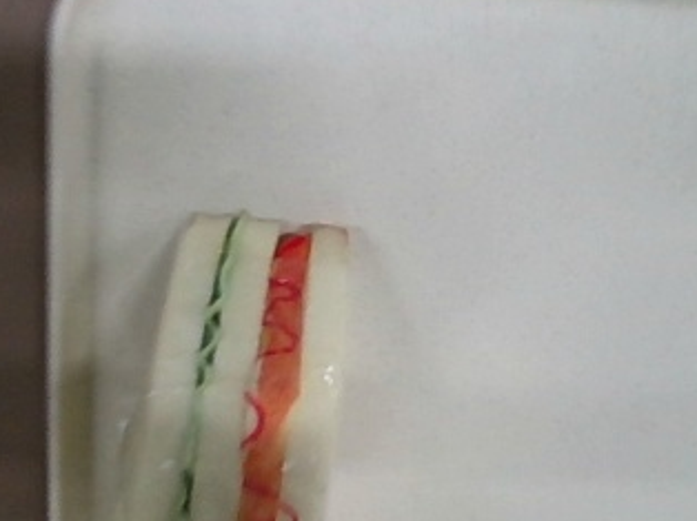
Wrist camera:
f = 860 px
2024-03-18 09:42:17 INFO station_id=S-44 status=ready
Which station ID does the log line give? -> S-44
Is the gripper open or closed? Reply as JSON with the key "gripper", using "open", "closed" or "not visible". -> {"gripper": "not visible"}
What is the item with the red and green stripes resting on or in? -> It is resting in a white tray or bin.
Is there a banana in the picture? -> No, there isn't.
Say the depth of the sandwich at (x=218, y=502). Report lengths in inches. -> About 8.2 inches
